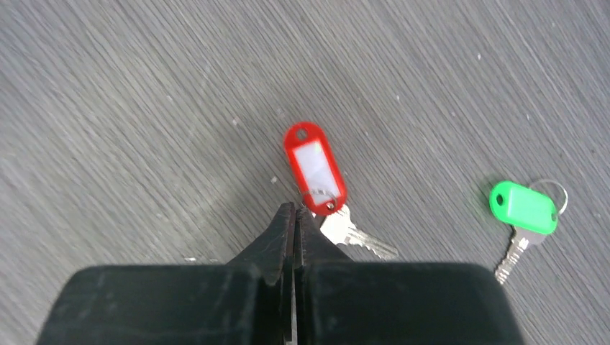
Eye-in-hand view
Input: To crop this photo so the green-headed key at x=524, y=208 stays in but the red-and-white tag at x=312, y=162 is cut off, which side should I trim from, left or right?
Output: left
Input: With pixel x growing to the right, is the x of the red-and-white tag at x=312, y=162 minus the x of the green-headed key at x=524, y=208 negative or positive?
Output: negative
